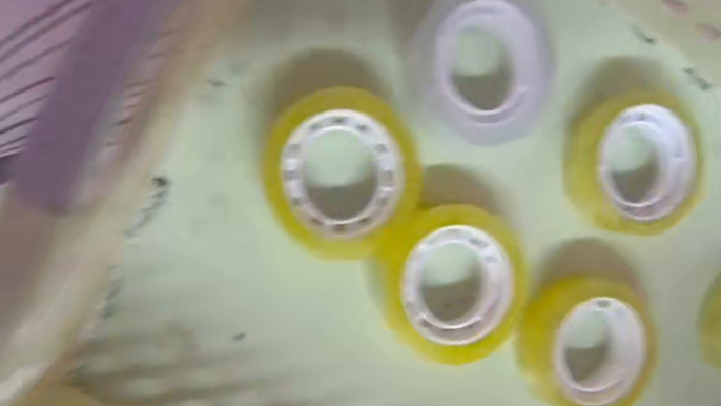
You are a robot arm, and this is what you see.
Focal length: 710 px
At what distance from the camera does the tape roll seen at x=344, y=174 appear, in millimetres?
Looks like 227 mm.
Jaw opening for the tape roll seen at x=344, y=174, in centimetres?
Around 4.6 cm, I'd say.
